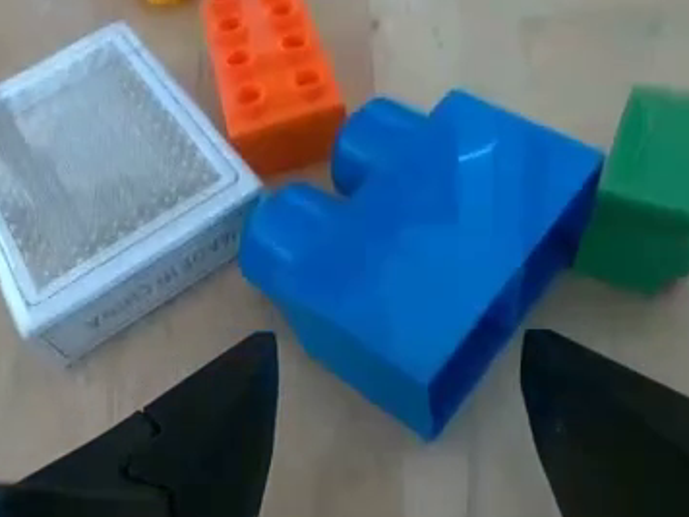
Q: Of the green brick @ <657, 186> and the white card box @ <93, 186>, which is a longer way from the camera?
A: The white card box, it's more distant.
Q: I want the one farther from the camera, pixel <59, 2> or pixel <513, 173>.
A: Probably pixel <59, 2>.
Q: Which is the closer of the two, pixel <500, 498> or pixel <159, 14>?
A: Pixel <500, 498> is in front.
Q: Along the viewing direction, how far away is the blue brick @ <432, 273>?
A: The depth is 11.9 cm.
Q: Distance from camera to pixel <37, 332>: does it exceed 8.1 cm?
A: yes
